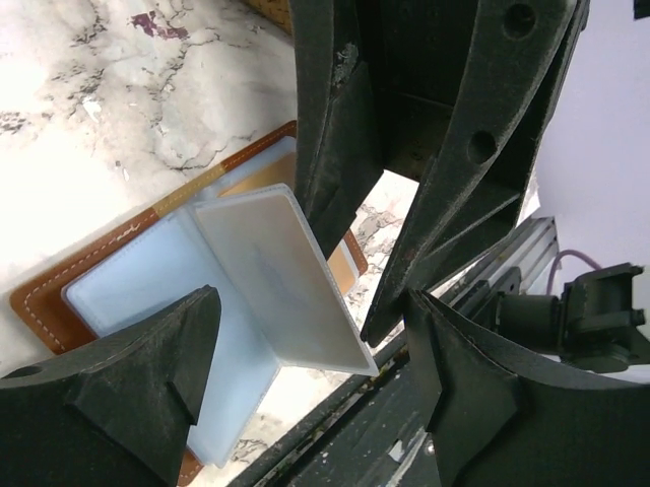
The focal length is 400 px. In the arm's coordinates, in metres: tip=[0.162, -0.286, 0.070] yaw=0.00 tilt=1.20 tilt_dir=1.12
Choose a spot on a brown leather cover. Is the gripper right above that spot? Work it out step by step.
Brown leather cover: at (37, 301)
Going straight down, the gripper lands at: (235, 298)
Error right in the image ≈ -0.074 m
Error up in the image ≈ -0.002 m
Image right, in the arm's axes = (cos(yaw), sin(yaw)) = (cos(0.00), sin(0.00)) = (1.000, 0.000)
Image up, in the arm's axes = (-sin(yaw), cos(yaw)) = (0.000, 1.000)
Move = error right × image right + error up × image up = -0.074 × (1.000, 0.000) + (-0.002) × (0.000, 1.000) = (-0.074, -0.002) m
Goal = tip + move = (0.162, -0.286) + (-0.074, -0.002) = (0.088, -0.288) m
Distance to move = √((-0.074)² + (-0.002)²) = 0.074 m
Lined up (within 0.02 m)? 0.074 ≥ 0.02, so no
